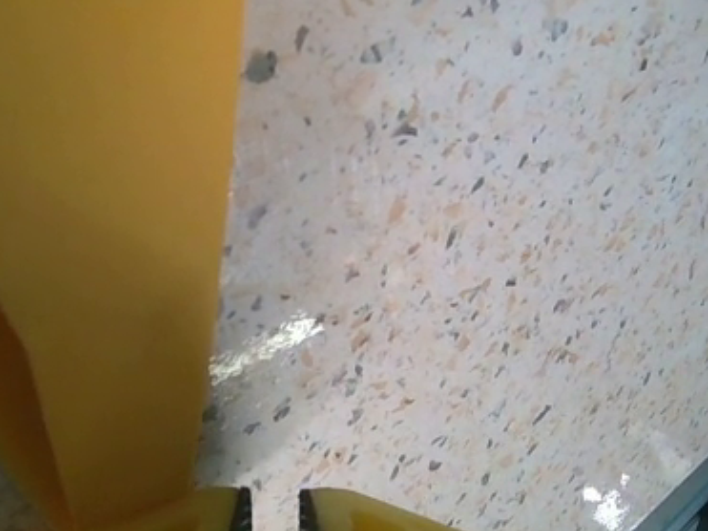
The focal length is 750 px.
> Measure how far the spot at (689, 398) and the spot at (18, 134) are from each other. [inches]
8.6 in
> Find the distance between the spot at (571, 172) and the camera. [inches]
4.9 in
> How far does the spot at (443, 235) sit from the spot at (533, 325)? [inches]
1.6 in
